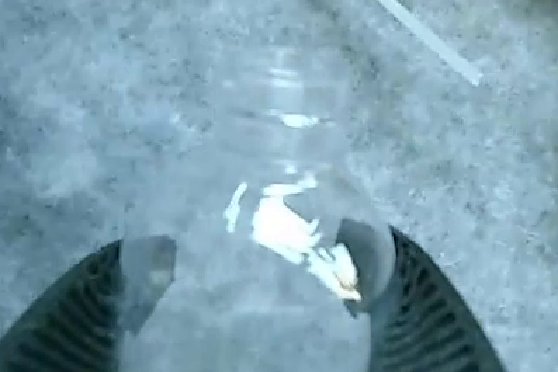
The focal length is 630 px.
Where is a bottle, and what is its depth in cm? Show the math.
Position in the image: (256, 268)
Edge pixels: (121, 250), (394, 253)
Apparent size = sqrt((394 - 121)^2 + (253 - 250)^2) = 273 px
Physical size: about 4.8 cm
Depth = focal length * physical size / apparent size = 630 * 4.8 / 273 = 11.1 cm
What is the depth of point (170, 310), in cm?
10.2
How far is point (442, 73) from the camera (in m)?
0.168
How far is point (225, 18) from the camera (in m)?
0.159
